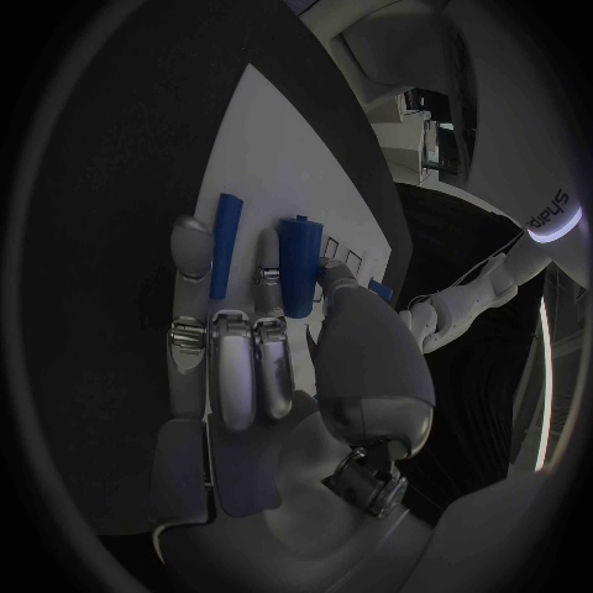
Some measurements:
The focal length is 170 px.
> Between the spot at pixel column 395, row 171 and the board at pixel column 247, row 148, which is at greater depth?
spot at pixel column 395, row 171
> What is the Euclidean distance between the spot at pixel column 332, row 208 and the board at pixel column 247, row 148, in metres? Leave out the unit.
0.103
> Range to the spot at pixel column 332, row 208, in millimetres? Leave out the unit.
164
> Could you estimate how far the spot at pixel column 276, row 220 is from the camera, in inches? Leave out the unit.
4.9
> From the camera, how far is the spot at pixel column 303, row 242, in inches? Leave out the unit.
4.5
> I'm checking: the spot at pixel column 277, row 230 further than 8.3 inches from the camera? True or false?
False
